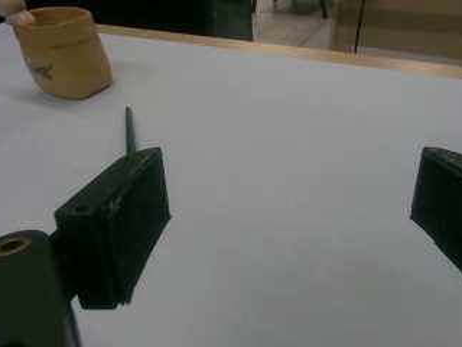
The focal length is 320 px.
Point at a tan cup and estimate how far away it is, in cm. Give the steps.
Pixel: (62, 52)
Endpoints: (26, 66), (99, 38)
Size in pixels = √((99 − 26)² + (66 − 38)²) = 78 px
Actual size ≈ 7.9 cm
Distance = focal length × actual size / size in pixels = 320 × 7.9 / 78 = 32.4 cm
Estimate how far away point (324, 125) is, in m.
0.296
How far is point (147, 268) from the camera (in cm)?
18.1
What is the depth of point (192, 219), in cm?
21.0
